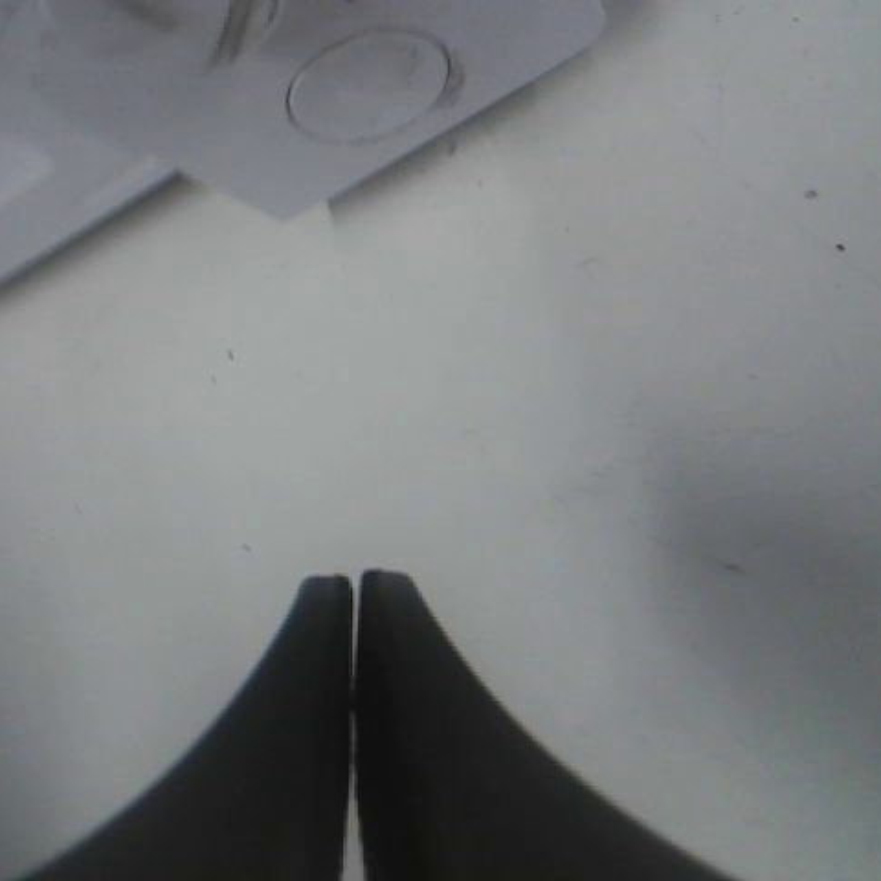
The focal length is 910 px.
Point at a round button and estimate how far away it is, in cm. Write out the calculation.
Position in the image: (368, 83)
Edge pixels: (294, 124), (443, 50)
Size in pixels = sqrt((443 - 294)**2 + (124 - 50)**2) = 166 px
True size ~ 3.5 cm
Depth = focal length * true size / size in pixels = 910 * 3.5 / 166 = 19.2 cm
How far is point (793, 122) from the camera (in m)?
0.193
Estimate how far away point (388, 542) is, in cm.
22.9
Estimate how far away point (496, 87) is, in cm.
20.6
